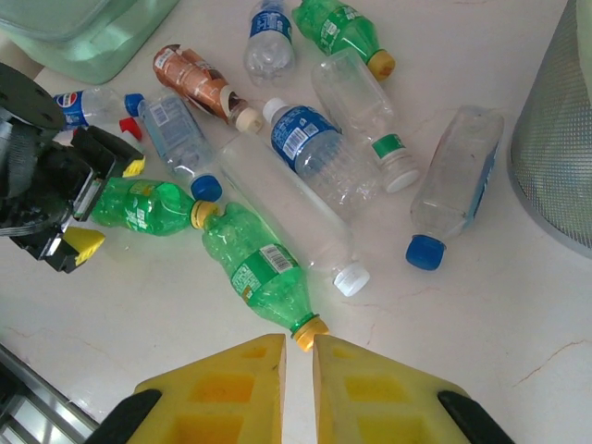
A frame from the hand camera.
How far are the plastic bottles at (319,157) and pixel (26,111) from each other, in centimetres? Approximately 23.7 cm
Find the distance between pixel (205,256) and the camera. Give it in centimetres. Approximately 40.9 cm
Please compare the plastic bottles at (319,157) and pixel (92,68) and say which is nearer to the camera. The plastic bottles at (319,157)
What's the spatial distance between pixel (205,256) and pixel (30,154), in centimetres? Approximately 20.4 cm
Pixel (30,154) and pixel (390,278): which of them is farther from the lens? Pixel (390,278)
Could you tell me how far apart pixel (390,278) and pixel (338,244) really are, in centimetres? Approximately 6.9 cm
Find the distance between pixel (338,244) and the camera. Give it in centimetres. Approximately 33.0 cm
